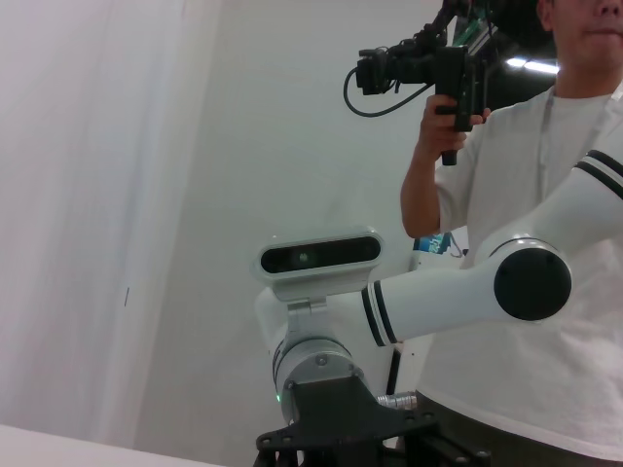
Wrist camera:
> how far between point 620,364 and point 570,322
A. 14.1 cm
B. 5.7 cm
C. 9.0 cm
D. 3.6 cm
C.
> Find the depth of the person at 516,195.
A. 20.0 cm
B. 42.3 cm
C. 89.3 cm
C.
> distance camera point 137,408
A. 92.1 cm
B. 155.5 cm
B.
> Ranking point 33,29 and point 125,303 by distance from the camera, which comes out farther?
A. point 125,303
B. point 33,29
A.
> Check the photo: how much farther is point 153,33 than point 620,364?
A. 27.3 cm
B. 17.5 cm
C. 11.2 cm
D. 7.2 cm
A.
> Looking at this photo, what's the depth of point 582,453?
A. 82.7 cm
B. 40.0 cm
C. 9.3 cm
D. 19.3 cm
A.
> i need the depth for point 570,322
A. 155.6 cm
B. 82.0 cm
B.
